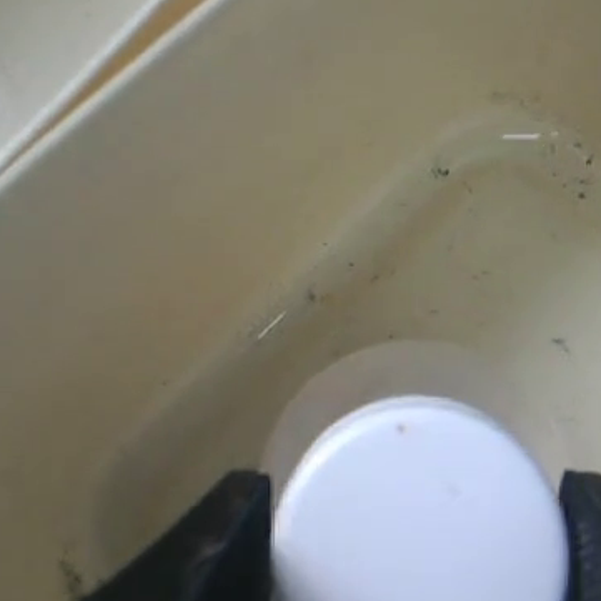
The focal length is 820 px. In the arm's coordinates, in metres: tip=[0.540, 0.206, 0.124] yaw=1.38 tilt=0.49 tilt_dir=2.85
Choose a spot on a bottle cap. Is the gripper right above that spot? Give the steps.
Bottle cap: at (422, 548)
Spot straight below the gripper: (418, 531)
Offset right in the picture: about 0.000 m
Offset up in the picture: about 0.001 m
Picture right, in the arm's axes = (cos(yaw), sin(yaw)) = (cos(1.38), sin(1.38)) = (0.190, 0.982)
Picture up, in the arm's axes = (-sin(yaw), cos(yaw)) = (-0.982, 0.190)
Move = offset right * picture right + offset up * picture up = 0.000 * (0.190, 0.982) + 0.001 * (-0.982, 0.190) = (-0.001, 0.000) m
New position = tip + move = (0.540, 0.206) + (-0.001, 0.000) = (0.539, 0.206) m
Length of the move = sqrt((-0.001)^2 + 0.000^2) = 0.001 m
Lined up (within 0.02 m)? 0.001 < 0.02, so yes
